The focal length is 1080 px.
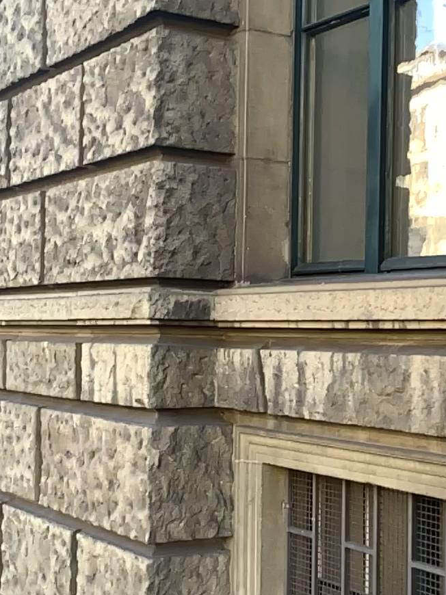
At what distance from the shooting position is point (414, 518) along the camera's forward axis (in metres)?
3.57

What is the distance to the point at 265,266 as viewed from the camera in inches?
171

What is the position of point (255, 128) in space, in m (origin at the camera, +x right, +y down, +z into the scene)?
(0.13, -0.68, 4.35)

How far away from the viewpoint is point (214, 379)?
4.15m

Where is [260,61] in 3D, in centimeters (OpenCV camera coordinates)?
(15, -95, 438)

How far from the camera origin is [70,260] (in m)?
4.70

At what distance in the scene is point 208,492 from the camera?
4.16m

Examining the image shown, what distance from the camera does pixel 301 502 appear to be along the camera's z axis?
409 cm

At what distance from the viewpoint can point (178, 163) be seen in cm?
420

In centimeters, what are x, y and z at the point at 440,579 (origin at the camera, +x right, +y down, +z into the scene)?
(70, 90, 346)

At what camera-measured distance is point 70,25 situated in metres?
4.83

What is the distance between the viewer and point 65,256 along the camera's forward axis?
15.5 feet
